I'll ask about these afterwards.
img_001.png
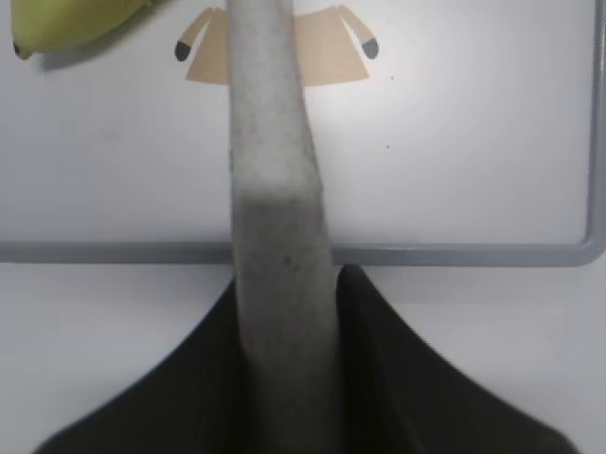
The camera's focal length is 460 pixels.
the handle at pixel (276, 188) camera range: 8.6 cm.
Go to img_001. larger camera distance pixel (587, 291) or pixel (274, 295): Pixel (587, 291).
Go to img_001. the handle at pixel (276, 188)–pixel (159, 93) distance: 9.3 cm.
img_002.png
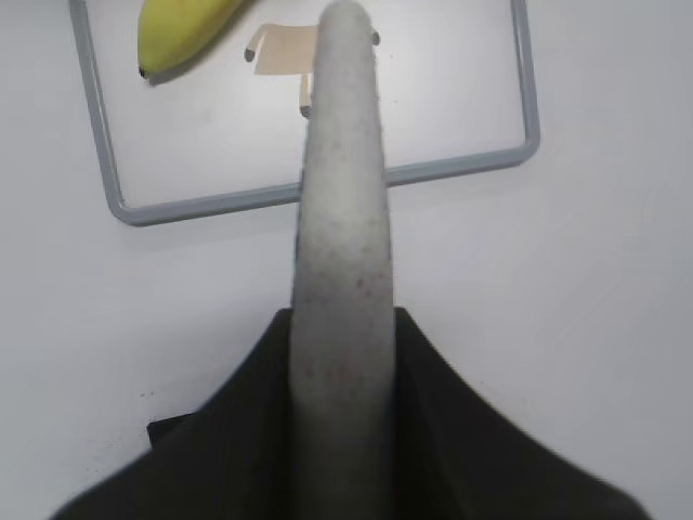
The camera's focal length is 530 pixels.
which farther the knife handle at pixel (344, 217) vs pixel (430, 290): Pixel (430, 290).
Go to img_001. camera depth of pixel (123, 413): 6.4 cm.
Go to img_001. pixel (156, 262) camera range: 17.2 cm.
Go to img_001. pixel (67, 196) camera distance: 16.7 cm.
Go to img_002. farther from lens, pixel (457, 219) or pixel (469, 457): Pixel (457, 219).
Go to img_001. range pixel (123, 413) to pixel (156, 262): 11.3 cm.
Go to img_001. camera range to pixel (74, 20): 13.8 cm.
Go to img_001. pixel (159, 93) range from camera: 15.9 cm.
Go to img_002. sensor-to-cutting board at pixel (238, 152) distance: 27.0 cm.
